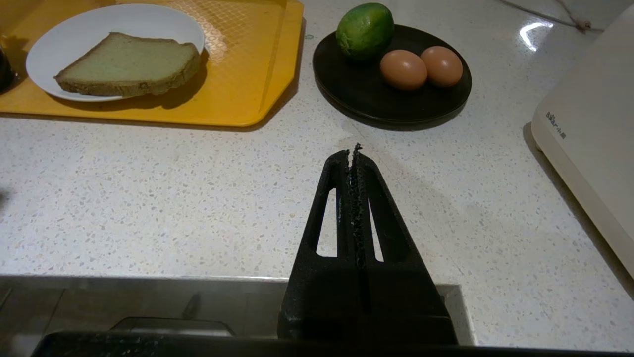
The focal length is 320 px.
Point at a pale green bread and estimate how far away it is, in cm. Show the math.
Pixel: (132, 66)
Edge pixels: (73, 62), (198, 67)
Size in pixels = √((198 − 73)² + (67 − 62)²) = 125 px
Real size ≈ 14.2 cm
Depth = focal length × real size ÷ size in pixels = 320 × 14.2 ÷ 125 = 36.4 cm
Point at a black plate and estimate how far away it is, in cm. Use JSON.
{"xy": [355, 89], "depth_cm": 38.2}
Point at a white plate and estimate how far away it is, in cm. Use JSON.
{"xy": [152, 21], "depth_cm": 44.0}
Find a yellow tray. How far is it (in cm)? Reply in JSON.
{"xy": [251, 28], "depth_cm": 46.7}
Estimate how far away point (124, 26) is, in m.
0.435
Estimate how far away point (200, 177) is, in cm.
31.7
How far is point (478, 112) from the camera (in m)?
0.397
